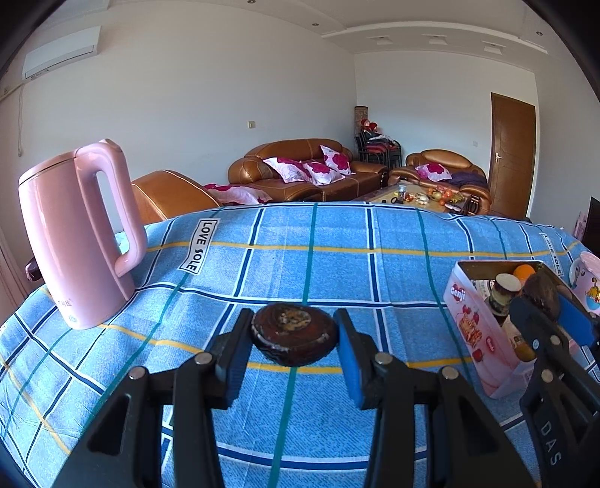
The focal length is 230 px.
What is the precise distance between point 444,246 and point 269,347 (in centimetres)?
28.6

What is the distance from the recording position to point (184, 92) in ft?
5.380

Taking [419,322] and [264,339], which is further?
[419,322]

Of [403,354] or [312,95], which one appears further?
[312,95]

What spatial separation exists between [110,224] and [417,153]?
160.00 inches

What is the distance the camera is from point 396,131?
3402 millimetres

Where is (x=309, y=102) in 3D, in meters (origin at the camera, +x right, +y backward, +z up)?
(0.244, -2.829, 2.269)

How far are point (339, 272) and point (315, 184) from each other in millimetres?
2117

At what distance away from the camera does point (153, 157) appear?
1.697 metres

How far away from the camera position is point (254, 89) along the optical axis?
2.164 metres

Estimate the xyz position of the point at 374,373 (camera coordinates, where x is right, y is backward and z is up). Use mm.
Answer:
(31, -75, -44)

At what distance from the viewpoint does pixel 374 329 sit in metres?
0.203

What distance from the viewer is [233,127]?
2188 mm

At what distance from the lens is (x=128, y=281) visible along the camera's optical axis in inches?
10.20

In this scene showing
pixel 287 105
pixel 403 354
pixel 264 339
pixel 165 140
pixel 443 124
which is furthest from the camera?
pixel 443 124

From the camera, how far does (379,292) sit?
0.246 m

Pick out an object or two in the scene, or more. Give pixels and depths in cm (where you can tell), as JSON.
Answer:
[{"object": "blue cloth", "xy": [311, 262], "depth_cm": 28.1}, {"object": "tall pink kettle", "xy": [78, 233]}, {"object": "dark brown round fruit", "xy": [294, 333], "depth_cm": 9.8}]

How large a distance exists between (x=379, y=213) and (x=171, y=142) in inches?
86.91
